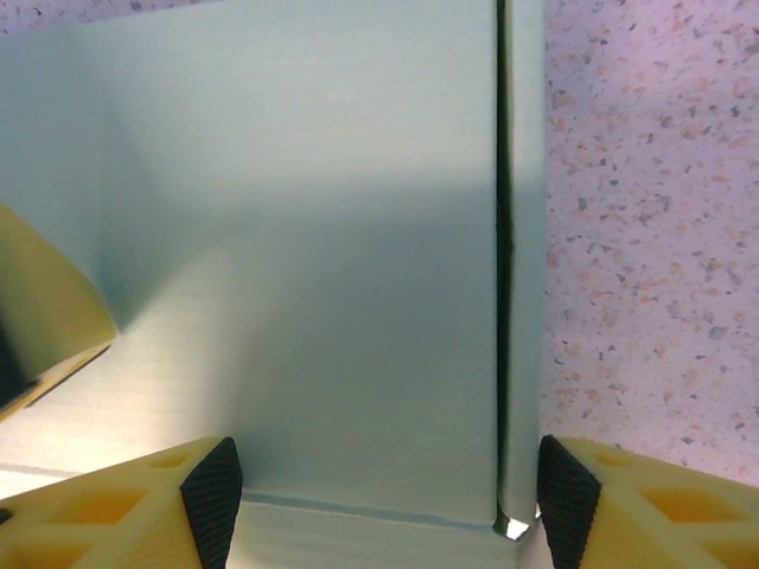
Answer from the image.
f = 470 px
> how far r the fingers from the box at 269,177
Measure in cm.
roughly 6cm
